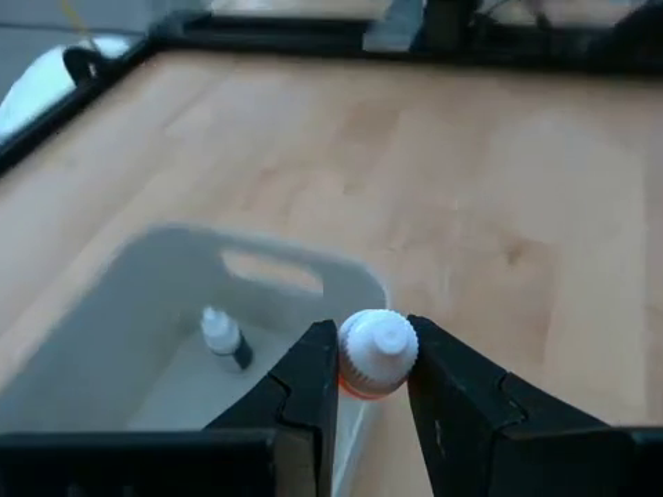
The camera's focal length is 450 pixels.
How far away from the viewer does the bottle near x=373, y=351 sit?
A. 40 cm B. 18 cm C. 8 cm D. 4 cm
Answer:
C.
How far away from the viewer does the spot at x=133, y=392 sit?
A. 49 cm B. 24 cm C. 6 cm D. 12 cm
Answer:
B.
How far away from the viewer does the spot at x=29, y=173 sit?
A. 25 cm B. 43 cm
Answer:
B.
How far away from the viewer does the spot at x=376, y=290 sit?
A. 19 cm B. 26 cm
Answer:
A.
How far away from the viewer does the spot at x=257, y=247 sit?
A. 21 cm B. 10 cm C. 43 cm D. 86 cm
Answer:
A.
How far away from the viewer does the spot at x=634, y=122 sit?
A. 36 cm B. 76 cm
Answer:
A.
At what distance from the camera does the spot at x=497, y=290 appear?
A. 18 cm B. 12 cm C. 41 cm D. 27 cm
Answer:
D.
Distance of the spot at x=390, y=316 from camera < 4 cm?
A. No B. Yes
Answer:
A.
